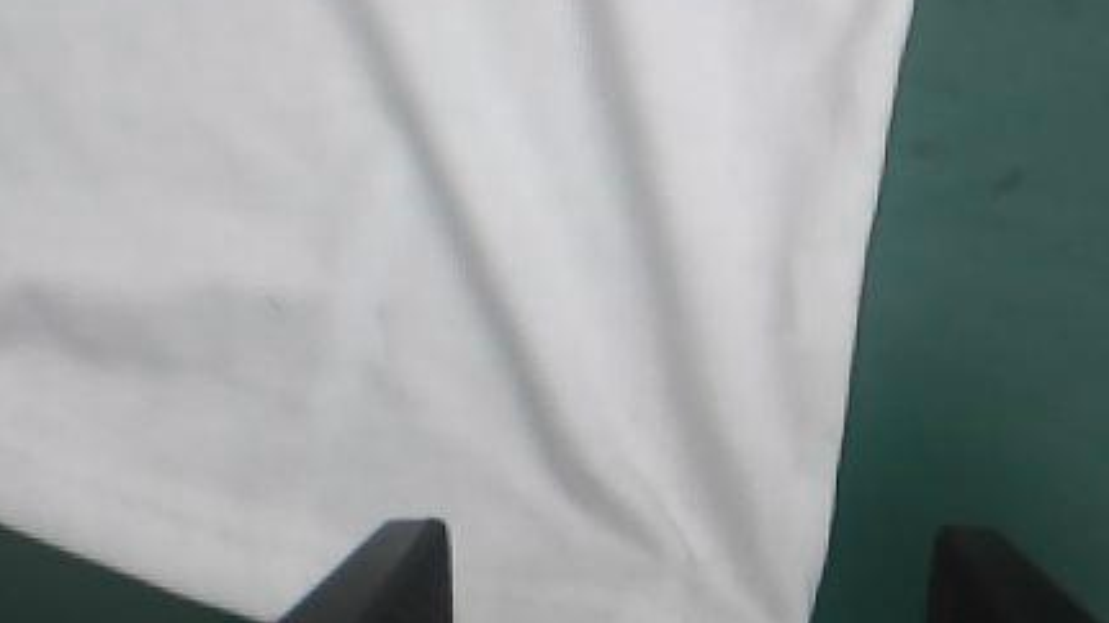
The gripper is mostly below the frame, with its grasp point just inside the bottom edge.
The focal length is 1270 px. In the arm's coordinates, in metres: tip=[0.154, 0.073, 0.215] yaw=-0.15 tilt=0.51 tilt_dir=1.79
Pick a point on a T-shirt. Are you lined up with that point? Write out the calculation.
T-shirt: pixel (371, 109)
Going straight down, the gripper lands at: (807, 517)
Error right in the image: about -0.097 m
Error up in the image: about 0.085 m
Image right, in the arm's axes = (cos(yaw), sin(yaw)) = (cos(-0.15), sin(-0.15)) = (0.989, -0.149)
Image up, in the arm's axes = (-sin(yaw), cos(yaw)) = (0.149, 0.989)
Move = error right * image right + error up * image up = -0.097 * (0.989, -0.149) + 0.085 * (0.149, 0.989) = (-0.083, 0.099) m
Goal = tip + move = (0.154, 0.073) + (-0.083, 0.099) = (0.071, 0.172) m
Length of the move = sqrt((-0.083)^2 + 0.099^2) = 0.129 m
Lined up (within 0.02 m)? 0.129 >= 0.02, so no
